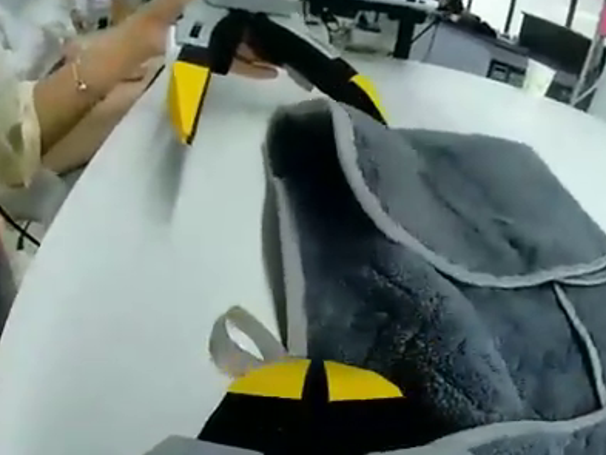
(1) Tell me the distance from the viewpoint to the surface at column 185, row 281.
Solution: 15.4 cm
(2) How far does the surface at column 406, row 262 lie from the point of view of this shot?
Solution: 13.9 cm
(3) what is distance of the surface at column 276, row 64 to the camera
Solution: 26.0 cm
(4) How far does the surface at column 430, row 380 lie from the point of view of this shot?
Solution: 10.4 cm
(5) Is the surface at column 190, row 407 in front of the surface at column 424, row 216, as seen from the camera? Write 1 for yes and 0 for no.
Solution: 1
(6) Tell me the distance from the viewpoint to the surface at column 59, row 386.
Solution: 10.1 cm
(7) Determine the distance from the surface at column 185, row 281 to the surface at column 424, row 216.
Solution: 13.9 cm
